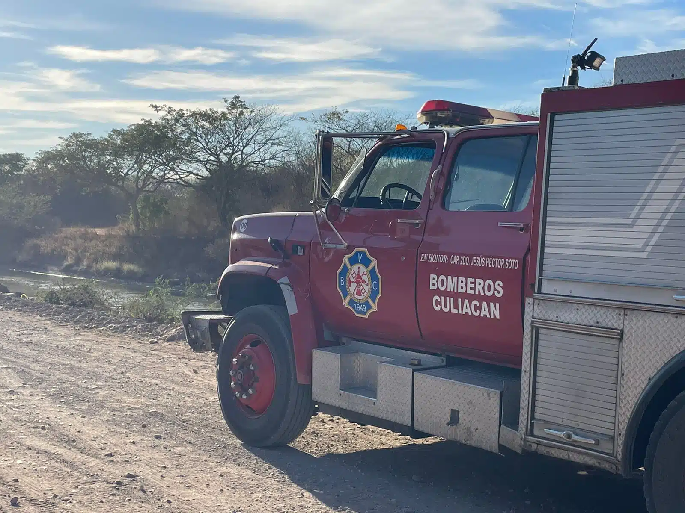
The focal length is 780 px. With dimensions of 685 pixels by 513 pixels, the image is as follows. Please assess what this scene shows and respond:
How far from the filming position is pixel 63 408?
7.05 m

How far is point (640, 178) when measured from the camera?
392 cm

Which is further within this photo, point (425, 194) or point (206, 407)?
point (206, 407)

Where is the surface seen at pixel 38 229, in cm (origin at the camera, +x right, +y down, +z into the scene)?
(-1938, -173, 4991)

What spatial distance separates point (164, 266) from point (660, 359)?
36.3 meters

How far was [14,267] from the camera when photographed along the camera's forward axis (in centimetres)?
4288

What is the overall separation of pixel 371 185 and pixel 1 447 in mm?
3395

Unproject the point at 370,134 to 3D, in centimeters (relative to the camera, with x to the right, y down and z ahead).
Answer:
(20, -89, 571)

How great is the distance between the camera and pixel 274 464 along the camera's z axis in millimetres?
5781

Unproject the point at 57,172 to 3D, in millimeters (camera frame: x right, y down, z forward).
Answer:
(-19394, -5755, 53312)

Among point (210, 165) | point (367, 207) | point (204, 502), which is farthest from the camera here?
point (210, 165)

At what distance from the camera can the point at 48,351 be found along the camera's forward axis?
990 centimetres

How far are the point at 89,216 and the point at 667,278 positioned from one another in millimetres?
57530

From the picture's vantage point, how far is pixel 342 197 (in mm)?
5996

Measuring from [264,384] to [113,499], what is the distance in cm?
165

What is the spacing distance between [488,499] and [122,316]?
9.35 metres

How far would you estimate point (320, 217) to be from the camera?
6.04 metres

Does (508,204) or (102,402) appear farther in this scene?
(102,402)

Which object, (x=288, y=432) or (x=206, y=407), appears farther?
(x=206, y=407)

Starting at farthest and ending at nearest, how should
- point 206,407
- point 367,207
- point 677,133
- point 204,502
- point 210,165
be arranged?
point 210,165
point 206,407
point 367,207
point 204,502
point 677,133

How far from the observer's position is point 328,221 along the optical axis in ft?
19.4

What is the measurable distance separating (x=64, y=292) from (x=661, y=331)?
44.8 feet

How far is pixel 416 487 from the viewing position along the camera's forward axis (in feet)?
17.3
